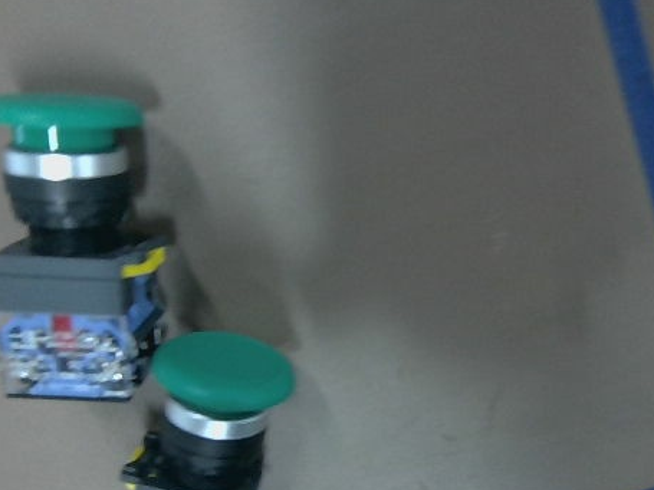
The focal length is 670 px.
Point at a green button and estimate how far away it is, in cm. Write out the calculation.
Location: (223, 375)
Edge pixels: (155, 375), (293, 375)
Size in the image = 293 − 155 = 138 px
Physical size ≈ 3.7 cm
Depth = focal length × physical size / size in the image = 670 × 3.7 / 138 = 18.0 cm
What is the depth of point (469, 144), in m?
0.19
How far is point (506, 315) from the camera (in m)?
0.21
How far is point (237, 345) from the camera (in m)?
0.19
